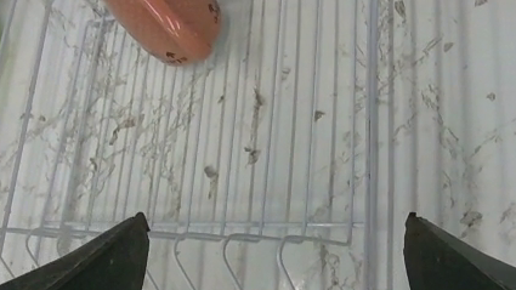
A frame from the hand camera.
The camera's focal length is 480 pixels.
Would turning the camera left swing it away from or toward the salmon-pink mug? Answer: toward
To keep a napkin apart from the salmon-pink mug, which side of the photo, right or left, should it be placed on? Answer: right
